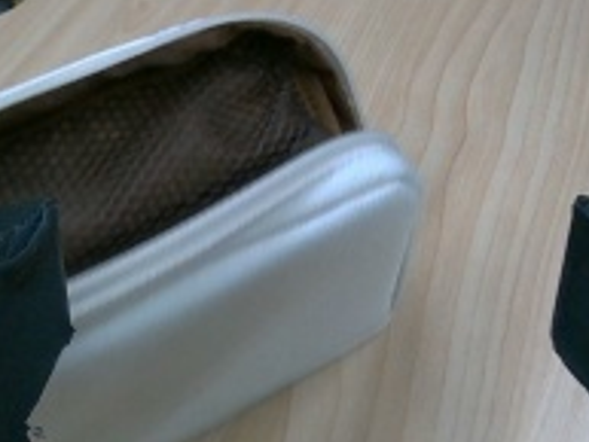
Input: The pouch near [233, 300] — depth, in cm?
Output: Maybe 16.8cm.
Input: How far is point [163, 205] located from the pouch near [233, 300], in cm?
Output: They're about 3.0cm apart.
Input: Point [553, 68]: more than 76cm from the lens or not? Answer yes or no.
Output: No.
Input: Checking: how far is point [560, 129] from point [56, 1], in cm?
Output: About 27.9cm, straight-line.
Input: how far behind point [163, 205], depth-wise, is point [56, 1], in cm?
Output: By about 21.0cm.
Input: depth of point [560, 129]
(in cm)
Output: About 28.7cm.
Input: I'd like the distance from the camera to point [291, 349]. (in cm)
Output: That's 20.5cm.
